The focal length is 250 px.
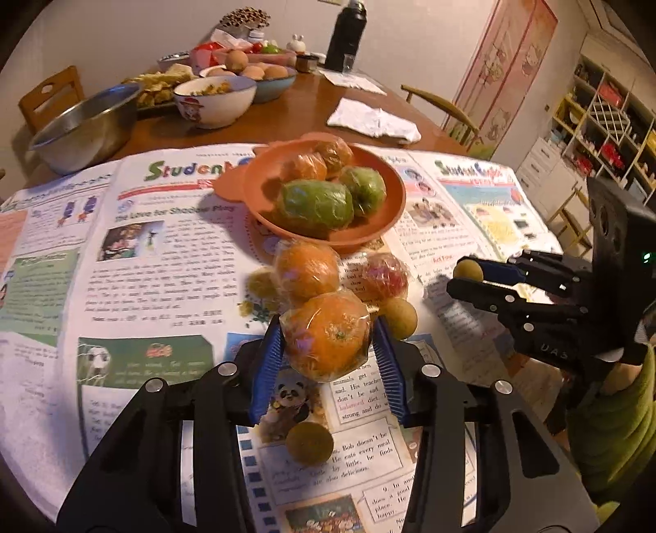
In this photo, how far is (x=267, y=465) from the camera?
97 mm

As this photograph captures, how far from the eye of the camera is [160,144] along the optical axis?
0.798ft

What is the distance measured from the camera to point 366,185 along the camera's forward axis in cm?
19.1

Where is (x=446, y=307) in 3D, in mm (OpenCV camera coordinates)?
(94, 36, 183)

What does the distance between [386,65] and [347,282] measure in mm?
1388

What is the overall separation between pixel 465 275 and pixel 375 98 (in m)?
0.552

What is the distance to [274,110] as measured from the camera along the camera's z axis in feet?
1.153

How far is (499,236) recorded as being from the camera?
271 millimetres

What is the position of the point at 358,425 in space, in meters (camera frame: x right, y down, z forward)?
(0.017, 0.092, 0.120)

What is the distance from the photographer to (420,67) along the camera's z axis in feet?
3.494

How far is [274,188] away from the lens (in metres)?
0.218

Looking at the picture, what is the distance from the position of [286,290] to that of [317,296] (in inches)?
0.66

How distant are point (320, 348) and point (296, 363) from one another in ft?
0.047

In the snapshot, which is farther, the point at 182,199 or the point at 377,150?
the point at 377,150

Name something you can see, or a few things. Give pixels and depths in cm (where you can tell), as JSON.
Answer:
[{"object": "crumpled napkin", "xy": [375, 123], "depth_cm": 38.2}, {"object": "white bowl", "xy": [212, 98], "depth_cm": 22.7}, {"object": "black flask", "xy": [344, 35]}, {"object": "wrapped red fruit", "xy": [383, 274], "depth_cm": 16.2}, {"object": "orange plate", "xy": [386, 228], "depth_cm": 18.4}, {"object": "wooden table", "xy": [295, 110], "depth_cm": 36.2}]

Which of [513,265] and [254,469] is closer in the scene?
[254,469]

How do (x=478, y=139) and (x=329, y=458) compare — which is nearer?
(x=329, y=458)

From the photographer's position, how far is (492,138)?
1707 mm
